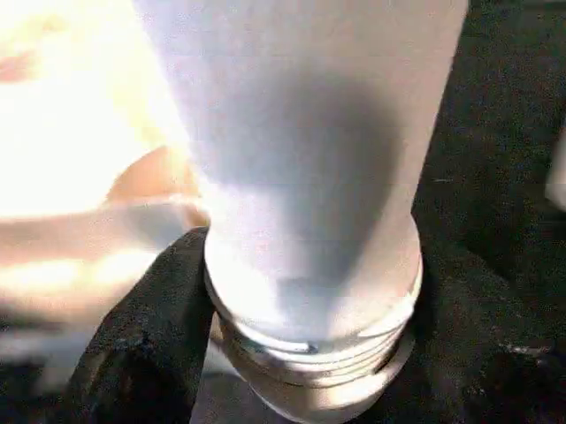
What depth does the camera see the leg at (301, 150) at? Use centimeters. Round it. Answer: It's about 5 centimeters away.
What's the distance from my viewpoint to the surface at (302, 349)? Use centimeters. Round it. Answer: Roughly 8 centimeters.
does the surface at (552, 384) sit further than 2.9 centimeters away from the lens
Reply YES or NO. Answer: YES
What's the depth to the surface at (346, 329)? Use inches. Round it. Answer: Maybe 3 inches.
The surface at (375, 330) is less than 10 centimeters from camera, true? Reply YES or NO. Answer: YES
